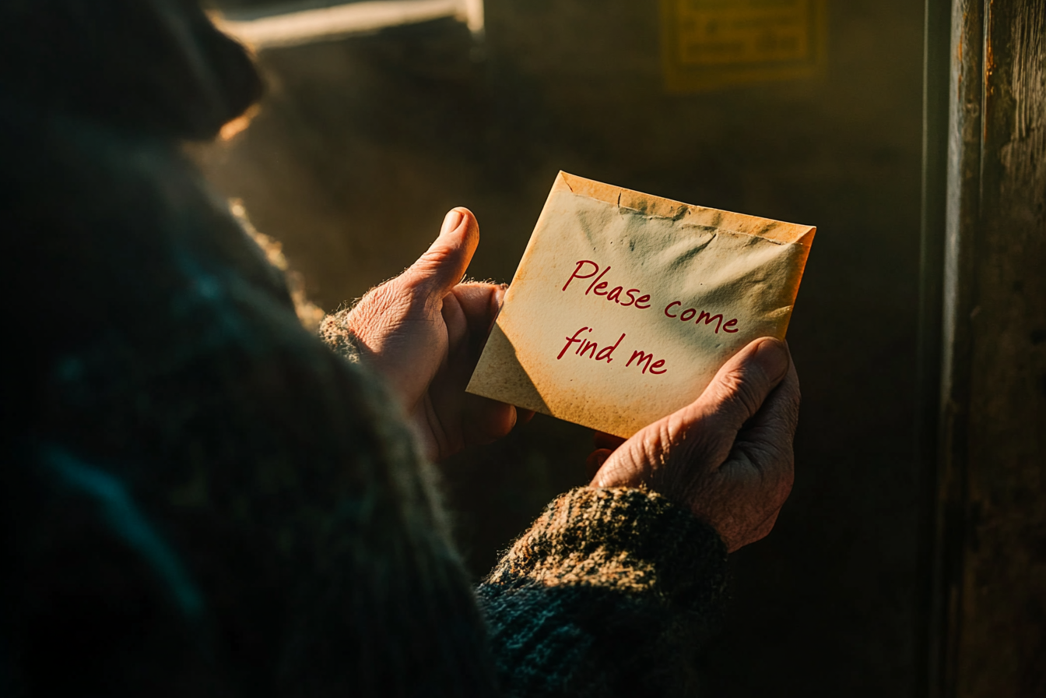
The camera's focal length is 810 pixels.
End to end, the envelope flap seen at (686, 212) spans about 13.9cm.
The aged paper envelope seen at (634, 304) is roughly 13.0cm across.
